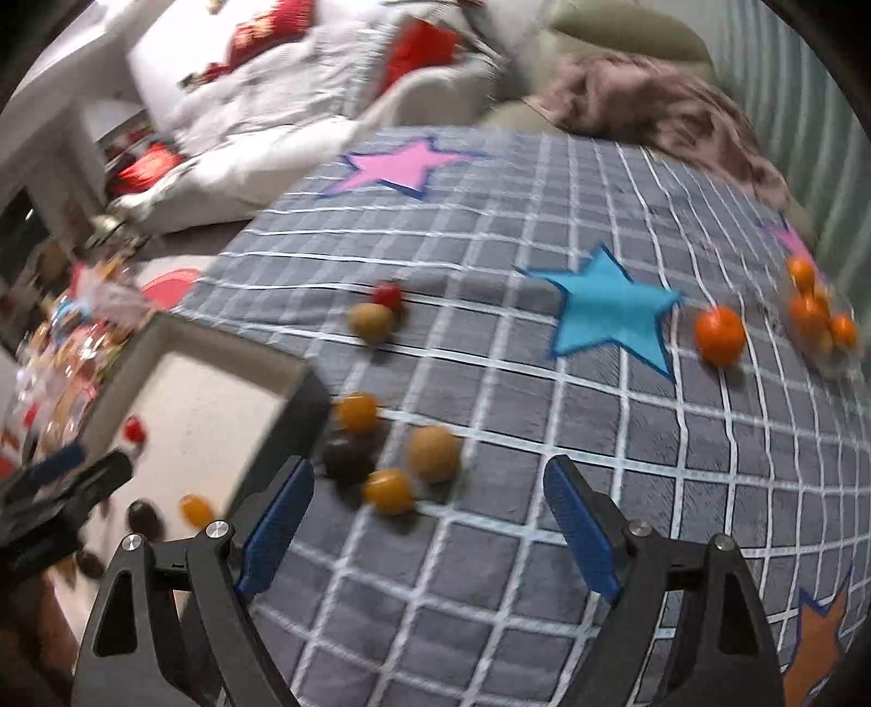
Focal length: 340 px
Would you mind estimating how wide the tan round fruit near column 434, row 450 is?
2.5 cm
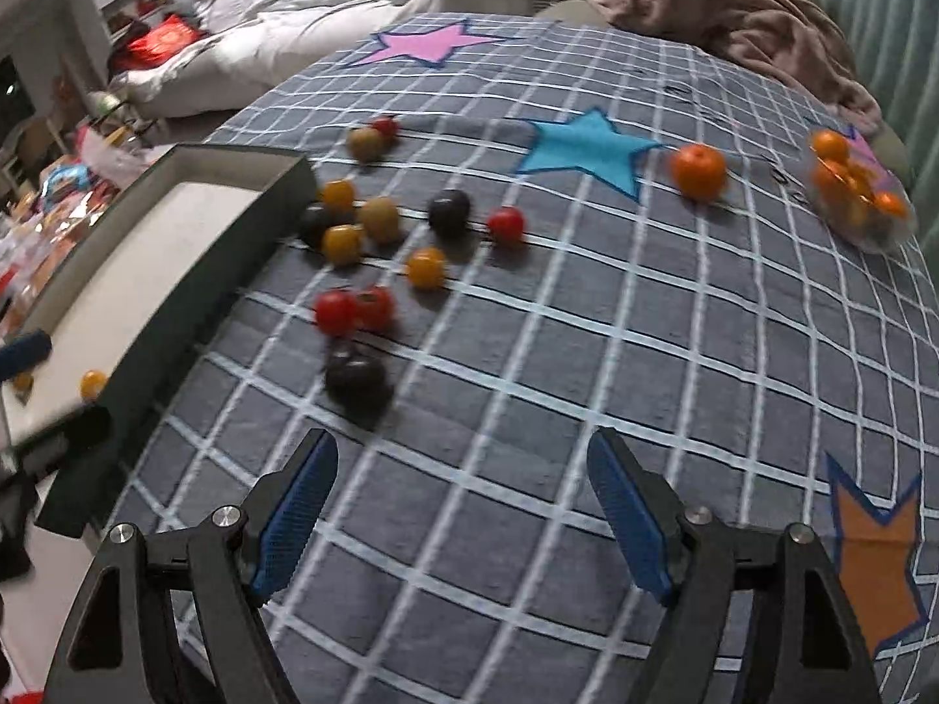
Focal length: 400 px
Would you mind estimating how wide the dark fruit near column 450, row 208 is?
2.2 cm
